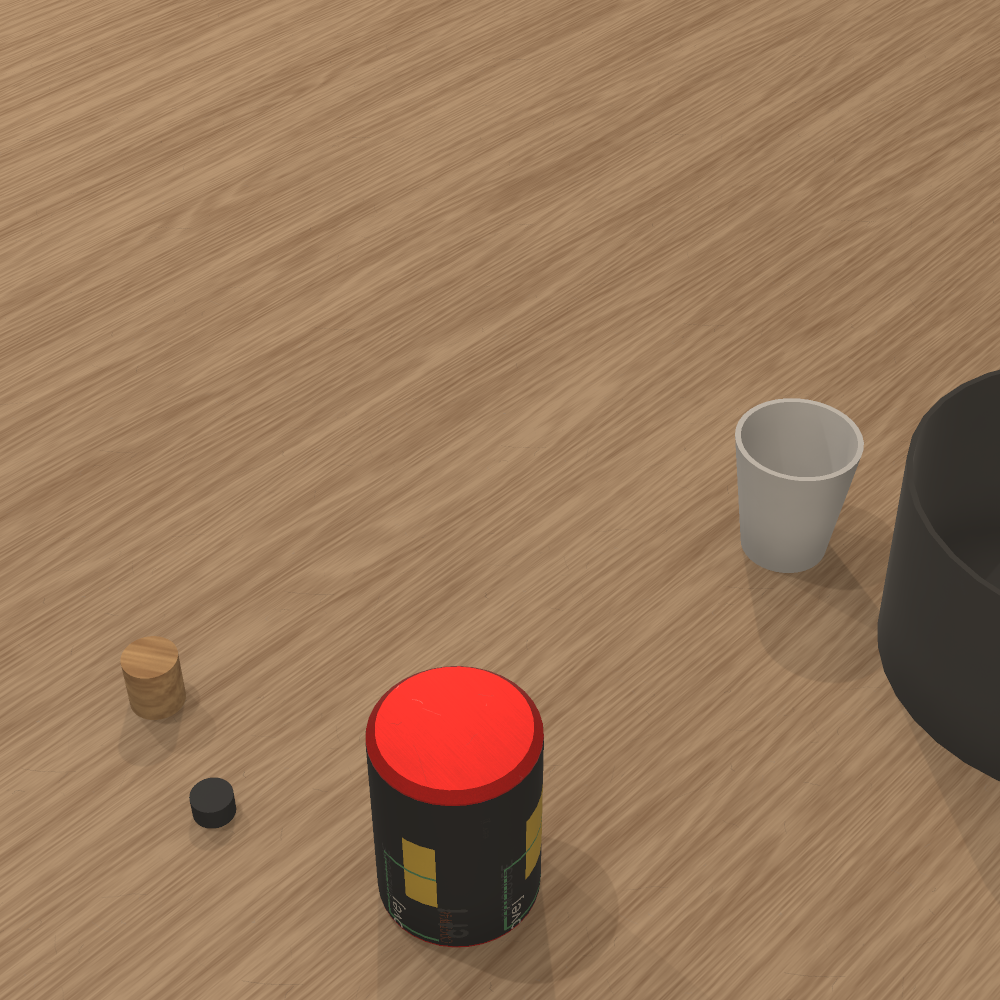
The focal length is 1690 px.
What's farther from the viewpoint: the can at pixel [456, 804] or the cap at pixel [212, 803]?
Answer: cap
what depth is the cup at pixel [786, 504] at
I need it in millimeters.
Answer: 878
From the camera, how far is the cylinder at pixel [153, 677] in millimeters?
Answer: 825
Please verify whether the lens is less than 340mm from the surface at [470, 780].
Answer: no
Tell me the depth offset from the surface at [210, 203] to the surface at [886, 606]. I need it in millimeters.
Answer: -336
